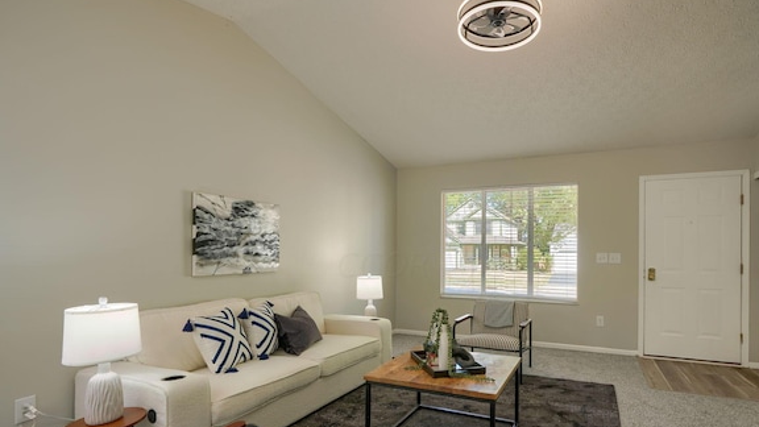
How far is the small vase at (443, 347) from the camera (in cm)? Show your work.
Endpoints: (443, 324), (443, 371)
True size ≈ 29.5 cm
Size in the image = 371 - 324 = 47 px
Focal length ≈ 400 px
Distance from the camera = focal length · true size / size in the image = 400 · 29.5 / 47 = 251.1 cm
